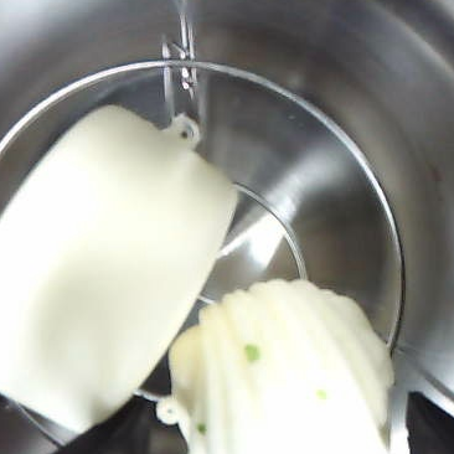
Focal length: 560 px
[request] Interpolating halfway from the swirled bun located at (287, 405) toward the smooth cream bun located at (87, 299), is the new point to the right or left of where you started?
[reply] Left.
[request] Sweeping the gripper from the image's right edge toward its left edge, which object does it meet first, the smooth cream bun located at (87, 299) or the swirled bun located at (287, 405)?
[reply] The swirled bun.
